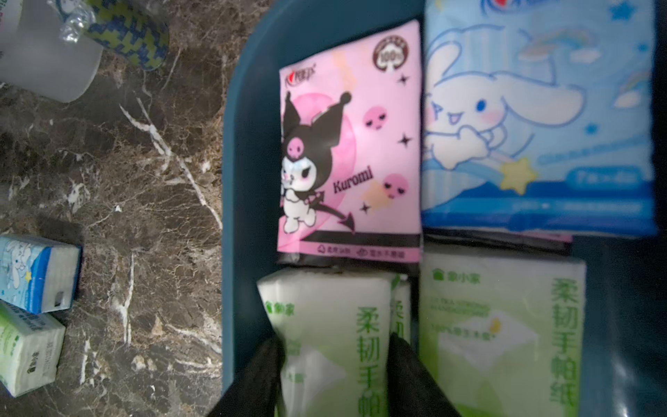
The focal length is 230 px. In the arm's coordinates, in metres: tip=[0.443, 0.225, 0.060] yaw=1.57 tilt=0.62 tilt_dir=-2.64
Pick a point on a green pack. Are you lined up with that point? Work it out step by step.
Green pack: at (332, 307)
Spot straight below the gripper: (331, 347)
Gap right in the image ≈ 0.007 m
Gap up in the image ≈ 0.021 m
Image right, in the arm's axes = (cos(yaw), sin(yaw)) = (cos(1.57), sin(1.57)) = (0.001, 1.000)
Image up, in the arm's axes = (-sin(yaw), cos(yaw)) = (-1.000, 0.001)
Move = gap right × image right + gap up × image up = 0.007 × (0.001, 1.000) + 0.021 × (-1.000, 0.001) = (-0.021, 0.007) m
Goal = tip + move = (0.443, 0.225) + (-0.021, 0.007) = (0.422, 0.232) m
Distance to move = √((-0.021)² + 0.007²) = 0.022 m
Lined up (within 0.02 m)? 0.022 ≥ 0.02, so no
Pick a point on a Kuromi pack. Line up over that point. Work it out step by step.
Kuromi pack: at (348, 144)
Spot straight below the gripper: (331, 347)
Gap right in the image ≈ 0.011 m
Gap up in the image ≈ 0.071 m
Image right, in the arm's axes = (cos(yaw), sin(yaw)) = (cos(1.57), sin(1.57)) = (0.001, 1.000)
Image up, in the arm's axes = (-sin(yaw), cos(yaw)) = (-1.000, 0.001)
Move = gap right × image right + gap up × image up = 0.011 × (0.001, 1.000) + 0.071 × (-1.000, 0.001) = (-0.071, 0.011) m
Goal = tip + move = (0.443, 0.225) + (-0.071, 0.011) = (0.372, 0.236) m
Distance to move = √((-0.071)² + 0.011²) = 0.072 m
Lined up before moving (within 0.02 m)? 0.072 ≥ 0.02, so no
